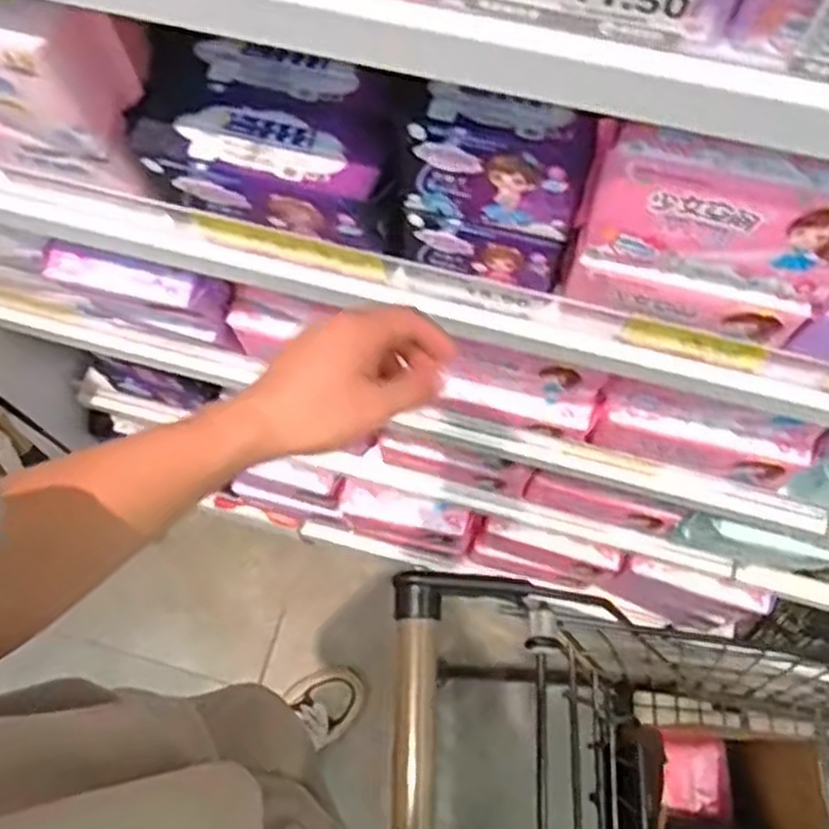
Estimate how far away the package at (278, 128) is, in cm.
53.0
